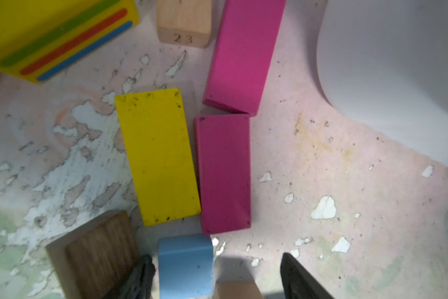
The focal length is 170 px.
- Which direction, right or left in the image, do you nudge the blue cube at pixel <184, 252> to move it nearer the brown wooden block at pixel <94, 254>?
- Left
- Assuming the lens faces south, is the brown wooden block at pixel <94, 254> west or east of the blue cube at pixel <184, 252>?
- East
